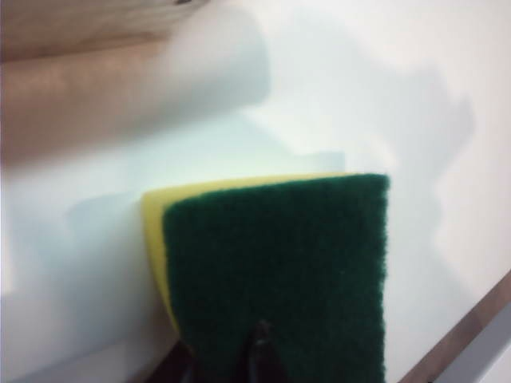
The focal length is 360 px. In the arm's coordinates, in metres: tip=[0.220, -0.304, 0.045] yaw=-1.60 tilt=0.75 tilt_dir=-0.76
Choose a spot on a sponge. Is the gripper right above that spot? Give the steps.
Sponge: at (279, 250)
Spot straight below the gripper: (226, 337)
Offset right in the picture ≈ 0.012 m
Offset up in the picture ≈ 0.022 m
Picture right, in the arm's axes = (cos(yaw), sin(yaw)) = (cos(-1.60), sin(-1.60)) = (-0.029, -1.000)
Picture up, in the arm's axes = (-sin(yaw), cos(yaw)) = (1.000, -0.029)
Move = offset right × picture right + offset up × picture up = 0.012 × (-0.029, -1.000) + 0.022 × (1.000, -0.029) = (0.022, -0.013) m
Goal = tip + move = (0.220, -0.304) + (0.022, -0.013) = (0.242, -0.317) m
Length of the move = √(0.022² + (-0.013)²) = 0.026 m
Lined up (within 0.02 m)? 0.026 ≥ 0.02, so no
